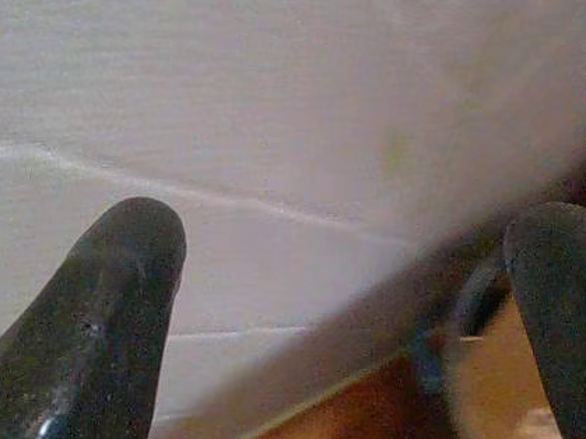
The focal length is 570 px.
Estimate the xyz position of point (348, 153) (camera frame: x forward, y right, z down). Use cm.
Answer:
(24.4, 2.4, -2.9)

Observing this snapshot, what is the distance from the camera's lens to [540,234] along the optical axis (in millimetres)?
91

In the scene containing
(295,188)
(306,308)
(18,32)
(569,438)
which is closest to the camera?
(569,438)

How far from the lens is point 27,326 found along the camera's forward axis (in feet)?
0.213

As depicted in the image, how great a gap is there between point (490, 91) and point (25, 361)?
258mm

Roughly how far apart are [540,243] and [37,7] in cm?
11.4

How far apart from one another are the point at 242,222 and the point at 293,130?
54mm

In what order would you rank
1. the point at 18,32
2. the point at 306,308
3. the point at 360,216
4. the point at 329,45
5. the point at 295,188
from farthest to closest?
the point at 306,308 → the point at 360,216 → the point at 295,188 → the point at 329,45 → the point at 18,32

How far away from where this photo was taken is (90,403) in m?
0.063

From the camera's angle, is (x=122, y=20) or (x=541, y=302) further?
(x=122, y=20)

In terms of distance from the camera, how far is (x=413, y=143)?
0.269m

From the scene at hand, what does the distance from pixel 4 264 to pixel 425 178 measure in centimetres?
20.9

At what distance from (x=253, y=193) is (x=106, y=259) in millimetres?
157

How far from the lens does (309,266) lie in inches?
12.82

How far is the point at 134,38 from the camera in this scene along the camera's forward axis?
0.473 ft

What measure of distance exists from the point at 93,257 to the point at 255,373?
367 mm

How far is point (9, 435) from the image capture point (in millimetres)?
57

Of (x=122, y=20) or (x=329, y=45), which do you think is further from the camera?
(x=329, y=45)

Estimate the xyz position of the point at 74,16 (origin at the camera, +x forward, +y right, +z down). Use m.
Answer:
(0.131, -0.051, -0.047)

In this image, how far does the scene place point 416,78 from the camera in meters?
0.227

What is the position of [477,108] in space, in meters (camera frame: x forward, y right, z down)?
(0.278, 0.091, -0.055)

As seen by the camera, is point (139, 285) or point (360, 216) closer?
point (139, 285)

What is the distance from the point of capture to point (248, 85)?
0.179 metres
